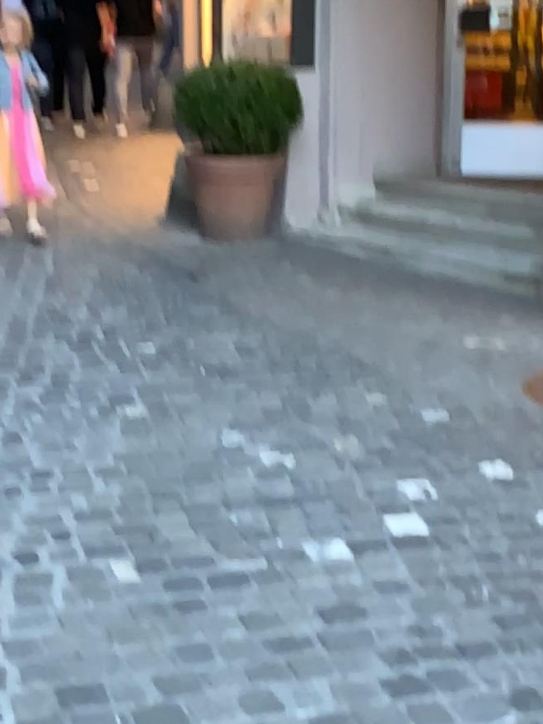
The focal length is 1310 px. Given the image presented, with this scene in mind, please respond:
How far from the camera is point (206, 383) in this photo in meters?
4.44

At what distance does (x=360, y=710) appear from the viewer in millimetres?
2516

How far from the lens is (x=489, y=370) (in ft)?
15.3

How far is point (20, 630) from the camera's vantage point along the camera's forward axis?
109 inches

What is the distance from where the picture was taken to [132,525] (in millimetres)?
3349

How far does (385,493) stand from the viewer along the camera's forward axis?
11.7ft

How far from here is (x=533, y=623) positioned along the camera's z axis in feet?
9.47

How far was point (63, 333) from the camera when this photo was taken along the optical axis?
480cm

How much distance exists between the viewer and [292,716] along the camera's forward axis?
2.48m
